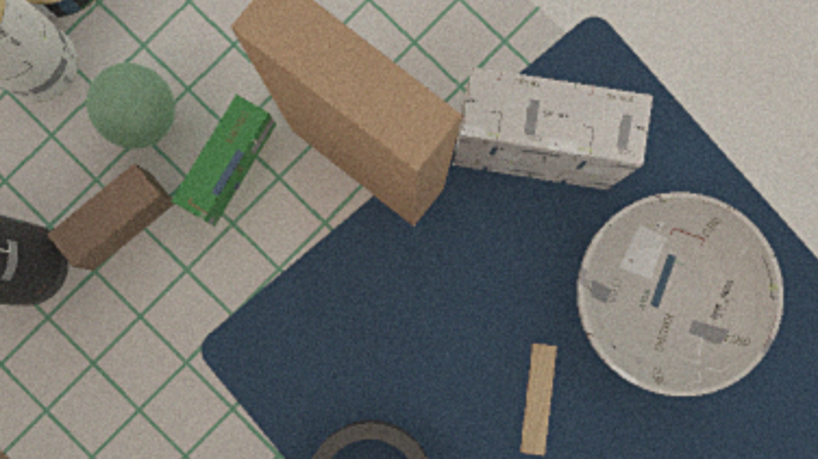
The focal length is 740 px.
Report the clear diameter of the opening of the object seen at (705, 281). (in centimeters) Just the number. 14.4
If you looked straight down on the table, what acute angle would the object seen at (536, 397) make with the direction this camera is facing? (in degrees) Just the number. 6
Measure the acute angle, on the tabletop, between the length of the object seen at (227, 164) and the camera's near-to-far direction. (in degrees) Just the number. 30
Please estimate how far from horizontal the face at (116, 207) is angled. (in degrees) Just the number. 0
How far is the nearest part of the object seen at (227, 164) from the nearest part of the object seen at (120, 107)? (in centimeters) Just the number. 3.4
